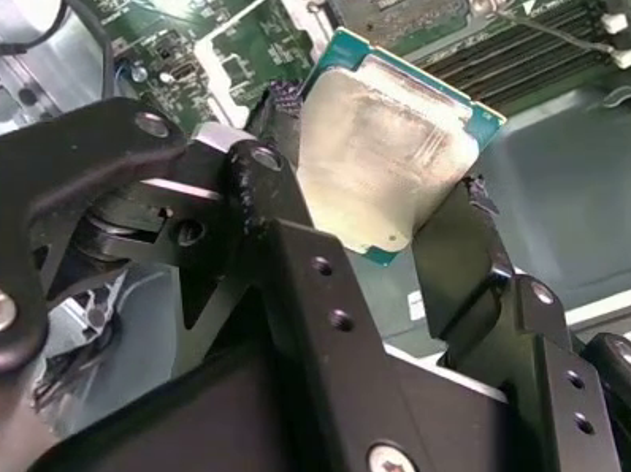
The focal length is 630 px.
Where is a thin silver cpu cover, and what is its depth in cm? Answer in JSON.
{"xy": [389, 138], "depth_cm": 14.3}
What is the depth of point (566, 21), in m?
0.303
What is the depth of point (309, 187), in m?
0.151
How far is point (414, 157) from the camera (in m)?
0.146
